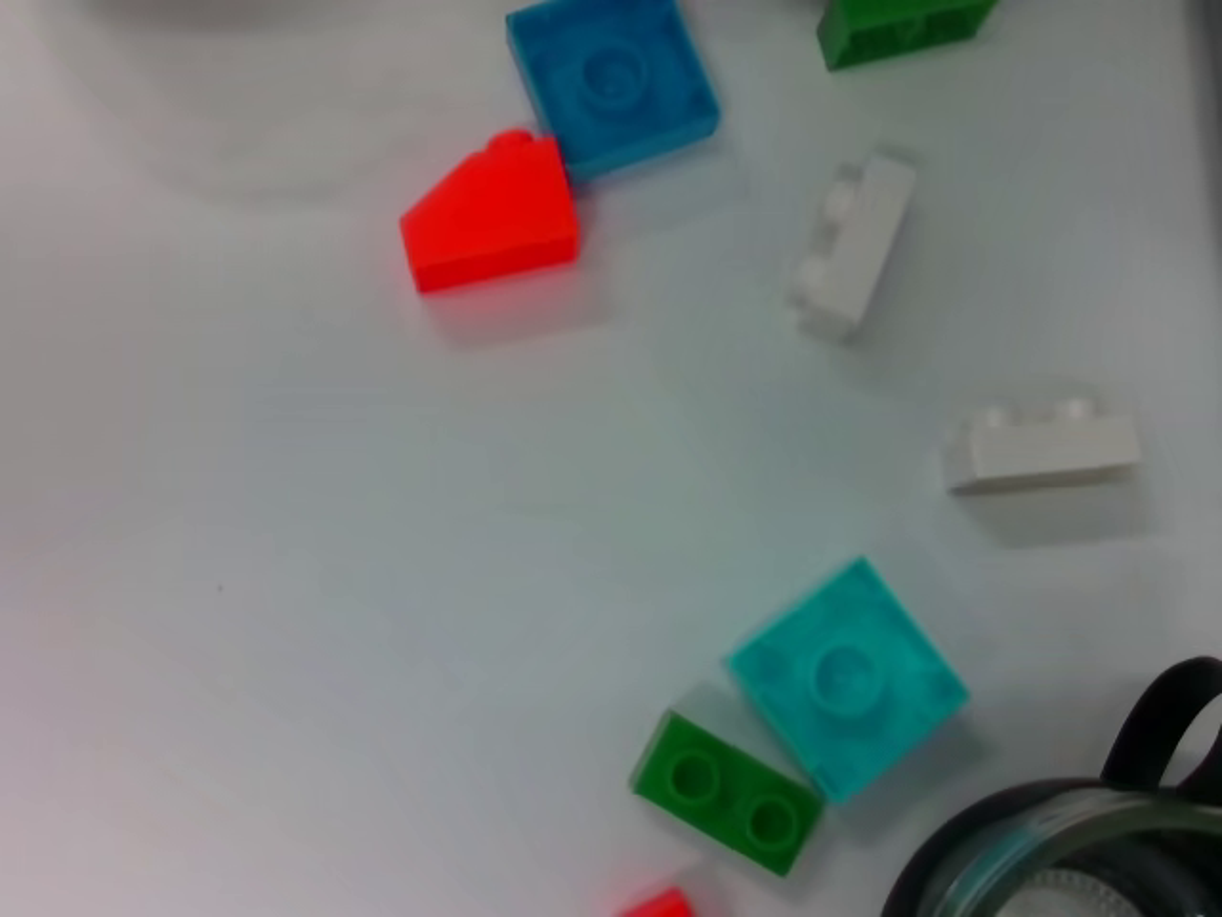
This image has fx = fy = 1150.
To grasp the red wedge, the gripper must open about 32 mm.
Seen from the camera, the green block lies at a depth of 207 mm.
